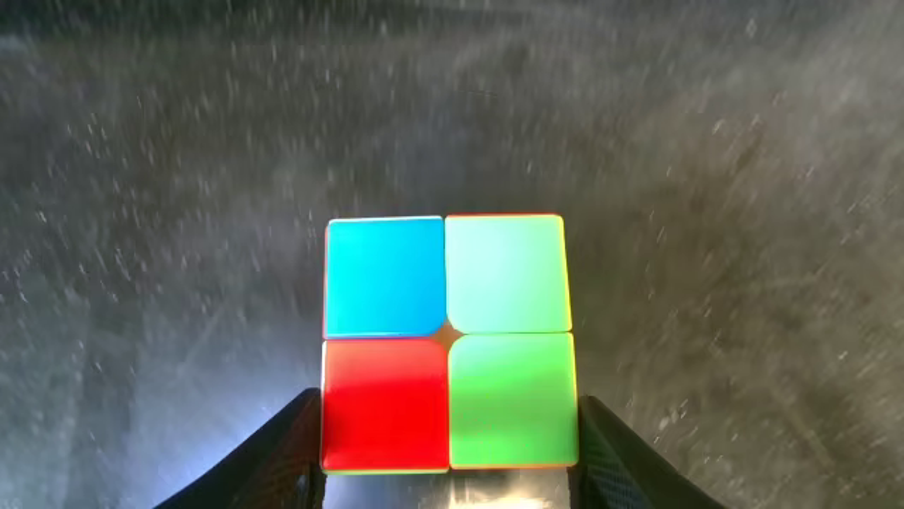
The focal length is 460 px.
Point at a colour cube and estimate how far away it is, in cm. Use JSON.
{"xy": [466, 405], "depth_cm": 8.5}
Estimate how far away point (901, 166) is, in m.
0.183
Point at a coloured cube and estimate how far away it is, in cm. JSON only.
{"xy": [506, 273], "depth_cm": 9.0}
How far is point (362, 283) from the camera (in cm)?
9.0
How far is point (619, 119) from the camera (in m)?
0.183
